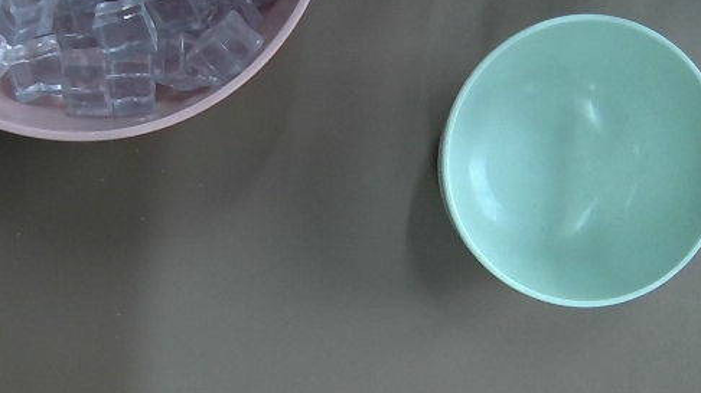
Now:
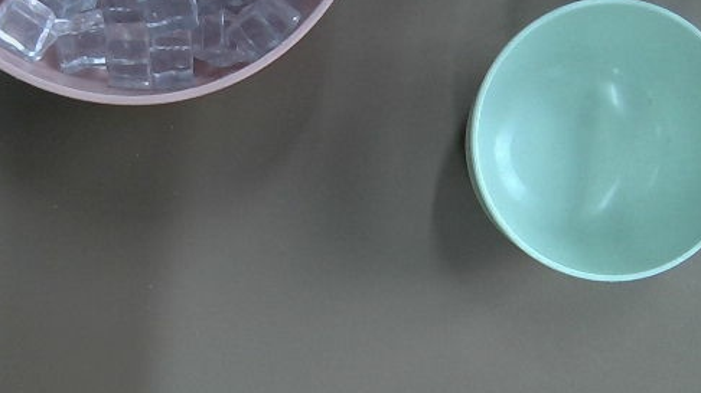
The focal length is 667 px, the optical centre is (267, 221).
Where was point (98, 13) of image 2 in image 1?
[53, 39]
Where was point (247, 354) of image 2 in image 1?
[219, 382]
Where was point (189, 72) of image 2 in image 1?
[151, 98]
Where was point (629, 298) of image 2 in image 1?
[609, 316]
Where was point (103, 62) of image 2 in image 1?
[59, 89]
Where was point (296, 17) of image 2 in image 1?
[259, 41]
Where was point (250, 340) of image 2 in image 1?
[222, 367]
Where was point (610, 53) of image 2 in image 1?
[587, 69]
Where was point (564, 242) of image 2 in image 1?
[541, 263]
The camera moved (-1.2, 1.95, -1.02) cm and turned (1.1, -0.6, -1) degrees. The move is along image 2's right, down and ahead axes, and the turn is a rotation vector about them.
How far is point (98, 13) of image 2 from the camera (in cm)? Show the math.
Match in image 1: (53, 39)
Lens distortion: small
Without the rotation = (53, 39) rotated by (-1.1, 0.6, 1) degrees = (65, 50)
Parallax in y = 50 - 13 = 37 px
Pixels from centre = 50 - 221 = -171 px
Depth = (focal length * move down - pixels from centre * move ahead) / parallax = (667 * 1.95 - (-171) * (-1.02)) / 37 = (1300.65 - 174.42) / 37 = 1126.23 / 37 = 30.4 cm
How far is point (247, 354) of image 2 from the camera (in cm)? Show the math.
Match in image 1: (219, 382)
Lens distortion: small
Without the rotation = (219, 382) rotated by (-1.1, 0.6, 1) degrees = (223, 395)
Parallax in y = 395 - 354 = 41 px
Pixels from centre = 395 - 221 = 174 px
Depth = (focal length * move down - pixels from centre * move ahead) / parallax = (667 * 1.95 - 174 * (-1.02)) / 41 = (1300.65 - (-177.48)) / 41 = 1478.13 / 41 = 36.1 cm
